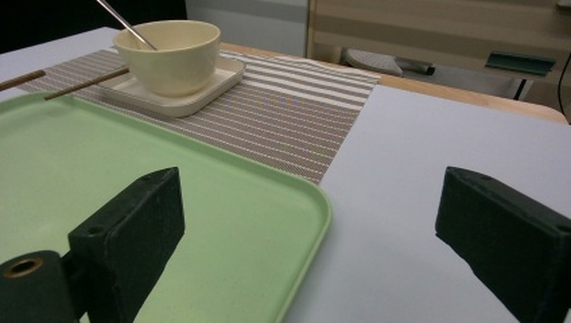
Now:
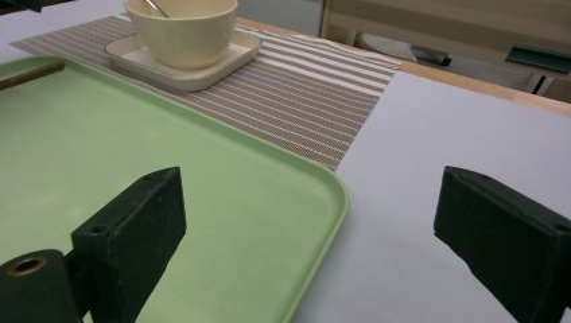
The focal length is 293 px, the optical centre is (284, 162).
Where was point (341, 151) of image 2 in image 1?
[324, 164]
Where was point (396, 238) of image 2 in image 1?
[379, 244]
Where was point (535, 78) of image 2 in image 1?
[516, 82]
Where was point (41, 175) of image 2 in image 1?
[37, 206]
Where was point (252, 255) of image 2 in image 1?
[241, 269]
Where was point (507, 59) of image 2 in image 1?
[486, 66]
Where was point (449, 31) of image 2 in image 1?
[429, 42]
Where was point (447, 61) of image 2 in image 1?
[431, 70]
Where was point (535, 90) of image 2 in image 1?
[517, 94]
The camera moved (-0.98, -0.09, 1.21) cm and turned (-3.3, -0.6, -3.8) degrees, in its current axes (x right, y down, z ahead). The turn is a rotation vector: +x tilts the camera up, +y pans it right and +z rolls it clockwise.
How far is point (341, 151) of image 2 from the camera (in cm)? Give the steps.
In image 1: (324, 164)
Lens distortion: small
Without the rotation = (324, 164) rotated by (3.3, 0.6, 3.8) degrees = (328, 150)
Disparity in x = 328 - 341 = -13 px
Pixels from centre = 328 - 284 = 44 px
Depth = (focal length * move right - pixels from centre * move ahead) / disparity = (293 * (-0.98) - 44 * 1.21) / (-13) = (-287.14 - 53.24) / (-13) = -340.38 / (-13) = 26.2 cm
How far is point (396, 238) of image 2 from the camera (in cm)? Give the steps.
In image 1: (379, 244)
Lens distortion: small
Without the rotation = (379, 244) rotated by (3.3, 0.6, 3.8) degrees = (376, 232)
Disparity in x = 376 - 396 = -20 px
Pixels from centre = 376 - 284 = 92 px
Depth = (focal length * move right - pixels from centre * move ahead) / disparity = (293 * (-0.98) - 92 * 1.21) / (-20) = (-287.14 - 111.32) / (-20) = -398.46 / (-20) = 19.9 cm
